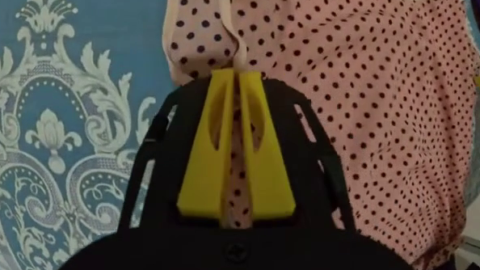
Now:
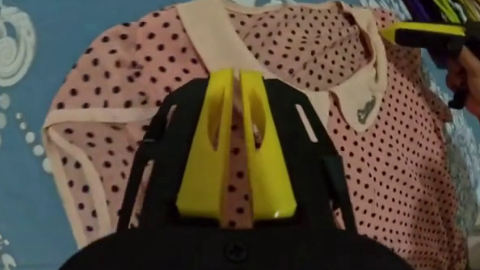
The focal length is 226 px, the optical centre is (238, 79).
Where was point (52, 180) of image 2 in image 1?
out of view
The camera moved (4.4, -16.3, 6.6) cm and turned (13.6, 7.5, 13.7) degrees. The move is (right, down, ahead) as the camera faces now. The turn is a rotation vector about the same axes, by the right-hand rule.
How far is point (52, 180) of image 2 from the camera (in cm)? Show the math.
Same point in image 1: out of view, so can't triangulate
Depth ≈ 17.4 cm
